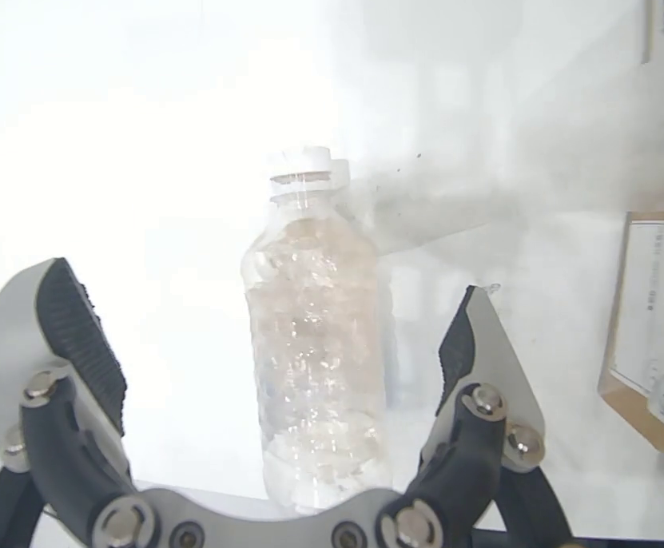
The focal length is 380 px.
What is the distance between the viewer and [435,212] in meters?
0.209

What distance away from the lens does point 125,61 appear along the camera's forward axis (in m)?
0.207

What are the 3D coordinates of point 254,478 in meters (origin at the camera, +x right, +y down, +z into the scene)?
(-0.051, 0.137, 0.249)

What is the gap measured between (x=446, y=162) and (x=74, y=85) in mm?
225

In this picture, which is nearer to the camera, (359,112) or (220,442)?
(359,112)

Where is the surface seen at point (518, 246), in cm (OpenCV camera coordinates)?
(9.4, -1.4, 20.8)

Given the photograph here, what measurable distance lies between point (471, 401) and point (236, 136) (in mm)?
182

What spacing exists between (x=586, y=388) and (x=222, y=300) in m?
0.206

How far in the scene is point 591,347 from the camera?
214mm

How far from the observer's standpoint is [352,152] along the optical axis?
8.13 inches

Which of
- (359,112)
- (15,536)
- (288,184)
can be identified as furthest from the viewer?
(359,112)

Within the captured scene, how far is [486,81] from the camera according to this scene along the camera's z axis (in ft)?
0.637

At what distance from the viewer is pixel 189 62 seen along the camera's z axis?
0.670ft

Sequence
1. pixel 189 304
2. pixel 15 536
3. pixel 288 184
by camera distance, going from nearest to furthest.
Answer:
1. pixel 15 536
2. pixel 288 184
3. pixel 189 304

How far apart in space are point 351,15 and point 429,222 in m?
0.113

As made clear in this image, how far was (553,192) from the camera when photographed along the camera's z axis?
0.661ft

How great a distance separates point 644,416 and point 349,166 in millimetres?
176

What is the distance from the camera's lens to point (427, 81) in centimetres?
19.7

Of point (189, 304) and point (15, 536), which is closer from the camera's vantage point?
point (15, 536)

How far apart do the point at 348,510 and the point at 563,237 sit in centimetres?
19.2

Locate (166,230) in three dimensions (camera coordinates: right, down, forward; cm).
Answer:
(-10.2, -2.7, 22.4)

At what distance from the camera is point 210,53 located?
20.2 cm
